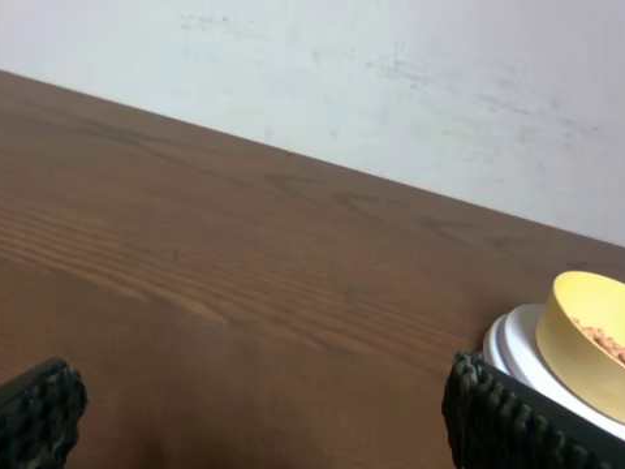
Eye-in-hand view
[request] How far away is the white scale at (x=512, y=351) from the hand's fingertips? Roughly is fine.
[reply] The Euclidean distance from the gripper fingertips to the white scale is 29 centimeters.
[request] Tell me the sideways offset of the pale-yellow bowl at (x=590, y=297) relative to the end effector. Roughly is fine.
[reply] To line the gripper up with the pale-yellow bowl, it needs to move 26 centimeters right.
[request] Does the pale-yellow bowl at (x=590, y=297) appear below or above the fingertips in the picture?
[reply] In the picture, the pale-yellow bowl at (x=590, y=297) is above the fingertips.
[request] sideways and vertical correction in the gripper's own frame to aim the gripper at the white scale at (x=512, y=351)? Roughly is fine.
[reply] The sideways and vertical offset from the gripper's axis to the white scale at (x=512, y=351) is 18 centimeters right and 14 centimeters down.
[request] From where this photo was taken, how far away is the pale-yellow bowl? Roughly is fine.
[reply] Seen from the camera, the pale-yellow bowl lies at a depth of 34 centimeters.
